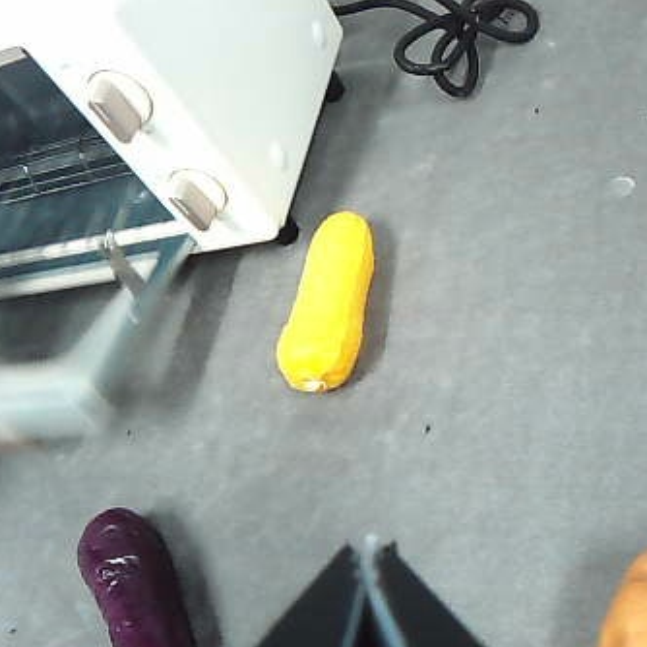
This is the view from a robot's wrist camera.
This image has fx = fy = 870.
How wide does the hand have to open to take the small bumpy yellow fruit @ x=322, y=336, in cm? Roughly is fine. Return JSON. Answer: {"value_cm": 4}
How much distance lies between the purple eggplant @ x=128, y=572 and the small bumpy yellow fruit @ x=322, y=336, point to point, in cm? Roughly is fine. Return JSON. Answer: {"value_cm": 16}
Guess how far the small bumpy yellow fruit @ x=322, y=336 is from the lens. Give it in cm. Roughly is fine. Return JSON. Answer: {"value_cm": 49}
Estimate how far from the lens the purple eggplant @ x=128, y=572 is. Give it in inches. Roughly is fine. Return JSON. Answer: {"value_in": 18}
